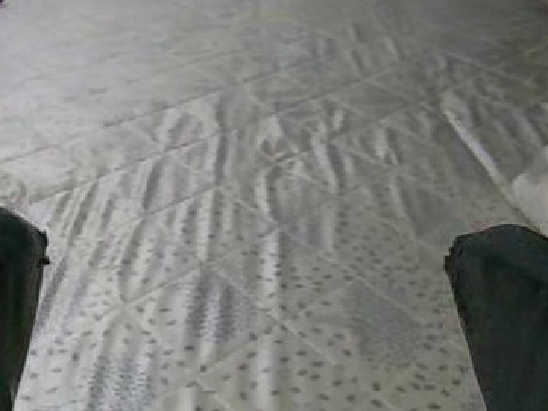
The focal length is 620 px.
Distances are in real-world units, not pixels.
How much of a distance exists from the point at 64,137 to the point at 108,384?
0.391 m

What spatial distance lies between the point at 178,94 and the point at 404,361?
511 millimetres

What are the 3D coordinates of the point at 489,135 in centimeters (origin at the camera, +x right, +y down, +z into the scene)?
(27.9, -9.1, 85.1)

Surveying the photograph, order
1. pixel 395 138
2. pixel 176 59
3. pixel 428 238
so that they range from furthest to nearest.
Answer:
1. pixel 176 59
2. pixel 395 138
3. pixel 428 238

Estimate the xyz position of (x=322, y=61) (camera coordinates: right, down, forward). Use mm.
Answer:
(74, -228, 999)

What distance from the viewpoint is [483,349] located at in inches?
3.91

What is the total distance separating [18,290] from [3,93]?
849 mm

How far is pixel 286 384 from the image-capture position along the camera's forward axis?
495 millimetres

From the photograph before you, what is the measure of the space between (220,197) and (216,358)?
22.5 centimetres

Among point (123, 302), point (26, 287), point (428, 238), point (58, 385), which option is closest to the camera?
point (26, 287)

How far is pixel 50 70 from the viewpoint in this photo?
2.978ft

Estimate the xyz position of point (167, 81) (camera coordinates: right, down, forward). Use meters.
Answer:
(-0.158, -0.184, 0.905)

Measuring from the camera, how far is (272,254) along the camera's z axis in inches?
24.36

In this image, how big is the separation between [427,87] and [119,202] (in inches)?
20.33

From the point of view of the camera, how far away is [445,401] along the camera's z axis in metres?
0.501

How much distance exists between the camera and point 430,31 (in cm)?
112.3

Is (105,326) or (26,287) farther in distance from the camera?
(105,326)

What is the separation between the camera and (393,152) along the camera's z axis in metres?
0.799

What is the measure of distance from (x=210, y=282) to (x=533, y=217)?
35.7 centimetres

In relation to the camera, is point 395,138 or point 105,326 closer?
point 105,326

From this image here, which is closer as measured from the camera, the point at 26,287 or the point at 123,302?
the point at 26,287

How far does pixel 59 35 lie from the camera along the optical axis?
101.8cm

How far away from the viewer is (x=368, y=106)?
35.03 inches
